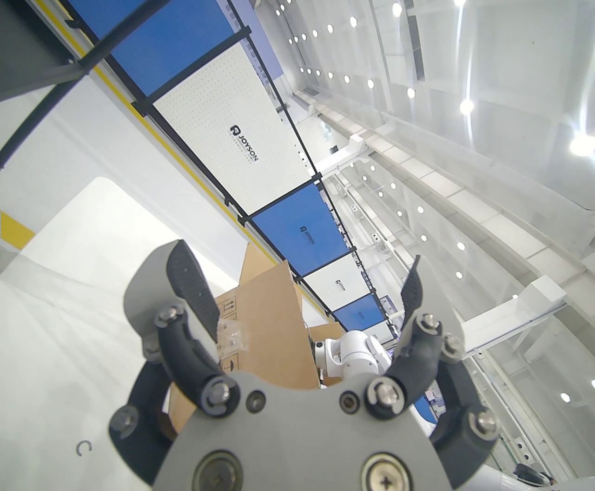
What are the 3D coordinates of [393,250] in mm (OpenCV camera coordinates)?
(4193, 207, 10184)

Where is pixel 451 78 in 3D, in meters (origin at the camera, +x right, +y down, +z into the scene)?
(4.516, -5.111, 6.361)

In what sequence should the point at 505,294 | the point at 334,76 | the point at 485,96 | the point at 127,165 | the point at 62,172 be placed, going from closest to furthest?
the point at 62,172, the point at 127,165, the point at 485,96, the point at 505,294, the point at 334,76

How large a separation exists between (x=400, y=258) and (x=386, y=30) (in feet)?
28.14

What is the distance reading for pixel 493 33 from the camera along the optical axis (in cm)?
442.6

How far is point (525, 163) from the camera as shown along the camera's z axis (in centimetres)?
596.1

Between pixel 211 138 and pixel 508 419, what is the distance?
12670 mm

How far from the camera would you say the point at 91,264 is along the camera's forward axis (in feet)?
1.19

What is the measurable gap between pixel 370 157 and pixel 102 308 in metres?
12.40

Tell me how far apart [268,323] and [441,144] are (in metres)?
10.38

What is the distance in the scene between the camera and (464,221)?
8.48 meters

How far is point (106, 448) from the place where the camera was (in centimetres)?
26.0

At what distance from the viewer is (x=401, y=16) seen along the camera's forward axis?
241.12 inches

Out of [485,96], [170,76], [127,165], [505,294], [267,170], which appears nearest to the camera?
[127,165]

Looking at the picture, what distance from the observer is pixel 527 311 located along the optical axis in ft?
19.98

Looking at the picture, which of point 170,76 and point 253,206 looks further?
point 253,206

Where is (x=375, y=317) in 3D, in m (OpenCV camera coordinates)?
(1.757, 1.743, 5.345)

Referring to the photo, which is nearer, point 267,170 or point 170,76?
point 170,76

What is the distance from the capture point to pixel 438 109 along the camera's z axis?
7.57 metres

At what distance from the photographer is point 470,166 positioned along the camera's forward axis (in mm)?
7718

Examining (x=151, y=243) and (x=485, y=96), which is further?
(x=485, y=96)

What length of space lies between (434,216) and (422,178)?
1.71 m

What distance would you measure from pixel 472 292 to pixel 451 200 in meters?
3.96
